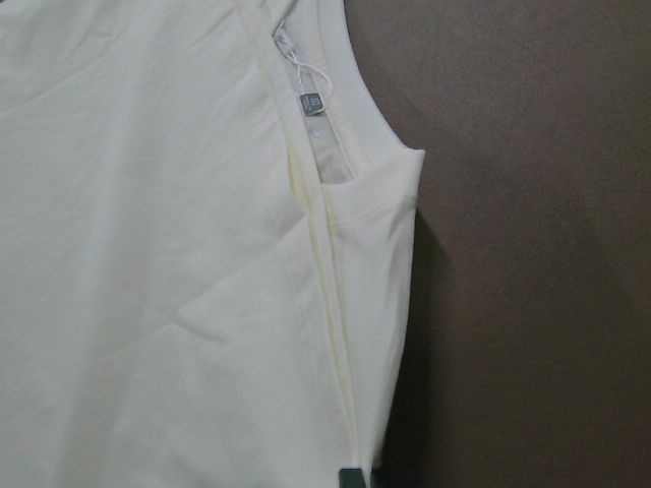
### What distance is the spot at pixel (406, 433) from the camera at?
223 mm.

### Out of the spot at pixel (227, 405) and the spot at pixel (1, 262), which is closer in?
The spot at pixel (227, 405).

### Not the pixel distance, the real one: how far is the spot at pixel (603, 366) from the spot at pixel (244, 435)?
175 mm.

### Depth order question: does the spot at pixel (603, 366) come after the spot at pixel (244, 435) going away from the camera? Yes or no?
No.

